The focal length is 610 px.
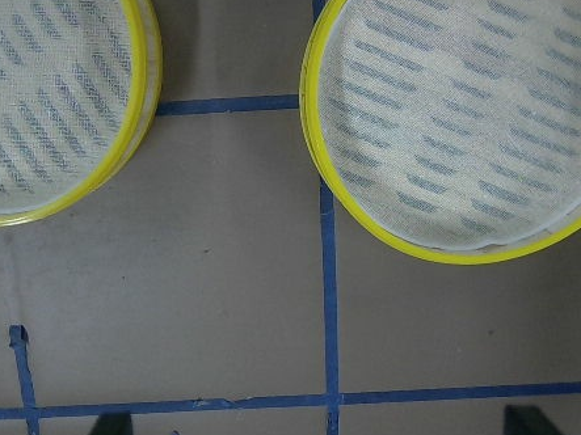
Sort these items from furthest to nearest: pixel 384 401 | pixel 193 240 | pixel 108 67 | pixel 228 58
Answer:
pixel 384 401 > pixel 193 240 > pixel 228 58 > pixel 108 67

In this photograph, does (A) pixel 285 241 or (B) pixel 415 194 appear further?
(A) pixel 285 241

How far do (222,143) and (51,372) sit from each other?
0.761ft

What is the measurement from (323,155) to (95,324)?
0.753 ft

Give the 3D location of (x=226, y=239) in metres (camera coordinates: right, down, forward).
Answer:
(-0.049, 0.016, 0.463)

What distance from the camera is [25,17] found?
394mm

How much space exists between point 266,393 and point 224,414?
0.128 feet

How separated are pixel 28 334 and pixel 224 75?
256mm

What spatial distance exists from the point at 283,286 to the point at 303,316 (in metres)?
0.029

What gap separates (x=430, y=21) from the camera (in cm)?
40.6

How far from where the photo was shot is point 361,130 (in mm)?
420

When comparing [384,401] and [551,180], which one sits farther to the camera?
[384,401]

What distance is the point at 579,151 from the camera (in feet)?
1.410

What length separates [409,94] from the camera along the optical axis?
417 mm

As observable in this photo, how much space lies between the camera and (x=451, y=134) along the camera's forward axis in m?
0.425

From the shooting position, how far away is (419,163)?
0.429m

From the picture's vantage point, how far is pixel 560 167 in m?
0.432

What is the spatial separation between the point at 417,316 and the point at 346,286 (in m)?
0.061

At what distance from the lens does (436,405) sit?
50.1 centimetres

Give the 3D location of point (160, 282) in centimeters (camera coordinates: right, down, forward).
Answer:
(-10.1, 5.0, 47.0)

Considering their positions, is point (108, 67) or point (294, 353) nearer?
point (108, 67)

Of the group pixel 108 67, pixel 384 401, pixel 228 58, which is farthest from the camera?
pixel 384 401

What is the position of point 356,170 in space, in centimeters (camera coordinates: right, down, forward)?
(4.6, -3.2, 42.6)
